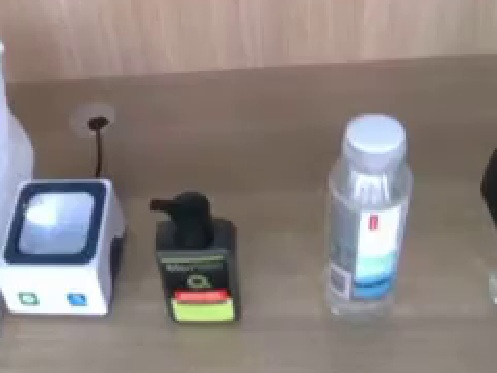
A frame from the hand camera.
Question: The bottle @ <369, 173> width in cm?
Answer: 5.1cm.

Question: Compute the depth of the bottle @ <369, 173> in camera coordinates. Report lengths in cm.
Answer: 44.3cm.

